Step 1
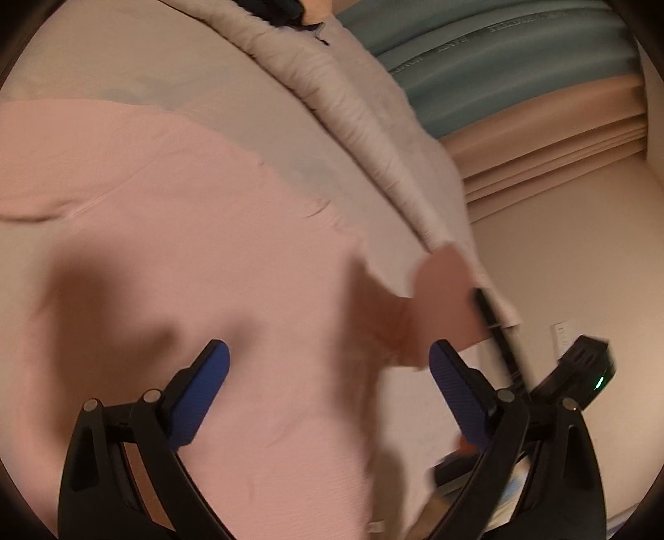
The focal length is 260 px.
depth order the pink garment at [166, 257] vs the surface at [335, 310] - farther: the surface at [335, 310]
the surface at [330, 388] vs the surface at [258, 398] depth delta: 60 mm
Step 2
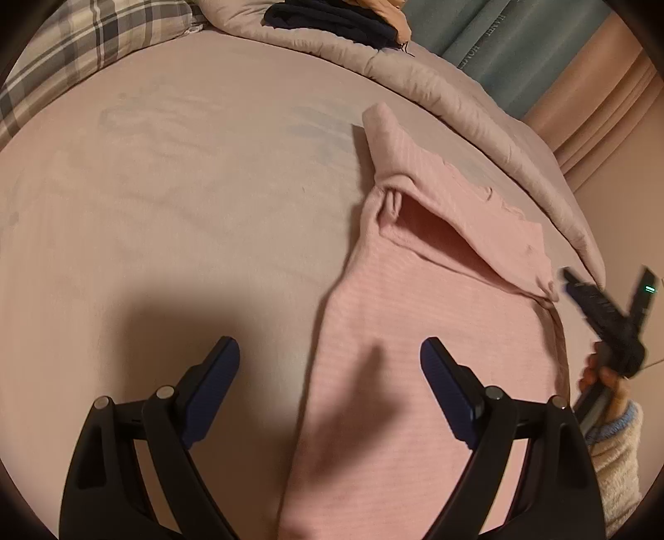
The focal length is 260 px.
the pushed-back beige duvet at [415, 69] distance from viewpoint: 341 mm
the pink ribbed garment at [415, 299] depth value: 160 mm
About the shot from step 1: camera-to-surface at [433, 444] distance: 394 mm
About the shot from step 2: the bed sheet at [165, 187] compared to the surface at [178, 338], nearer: the surface at [178, 338]
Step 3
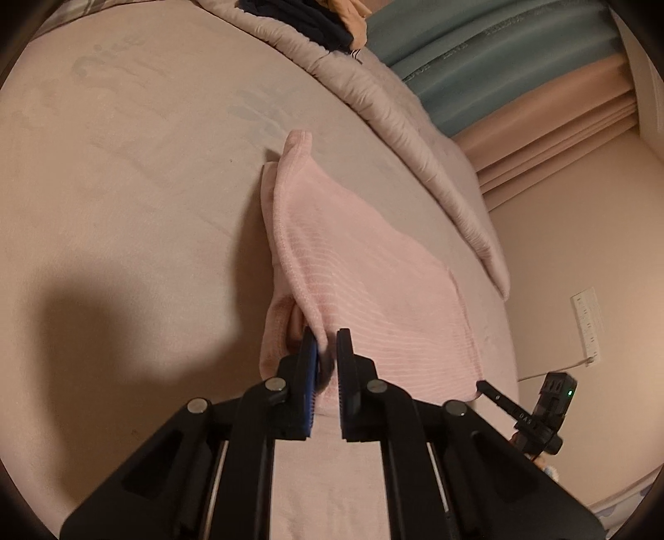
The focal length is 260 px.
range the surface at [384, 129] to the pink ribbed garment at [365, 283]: 398 mm
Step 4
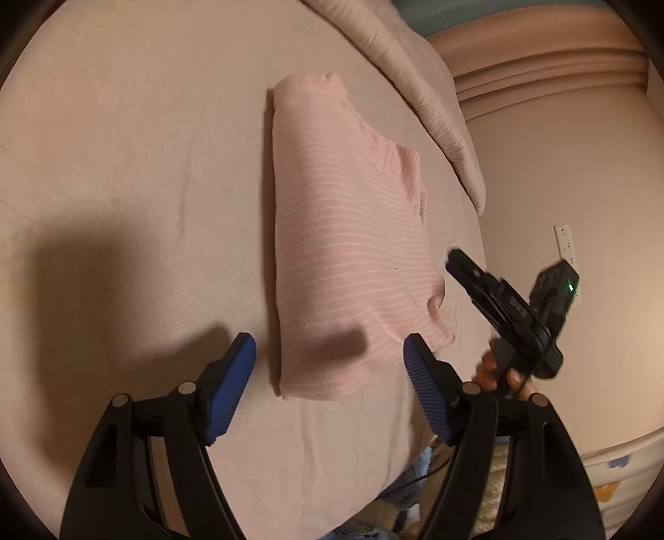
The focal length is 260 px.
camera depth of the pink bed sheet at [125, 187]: 88 mm
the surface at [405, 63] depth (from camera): 361 mm
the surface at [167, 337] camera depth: 97 mm
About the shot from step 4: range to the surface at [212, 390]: 72 mm
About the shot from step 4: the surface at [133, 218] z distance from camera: 91 mm
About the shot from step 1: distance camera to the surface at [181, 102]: 181 mm
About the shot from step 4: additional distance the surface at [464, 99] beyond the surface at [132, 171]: 996 mm
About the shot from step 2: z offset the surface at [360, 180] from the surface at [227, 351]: 106 mm
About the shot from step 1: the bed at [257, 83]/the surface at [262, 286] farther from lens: the bed at [257, 83]
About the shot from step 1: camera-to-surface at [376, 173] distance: 438 mm
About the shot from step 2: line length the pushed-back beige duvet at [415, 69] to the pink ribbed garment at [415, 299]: 445 mm
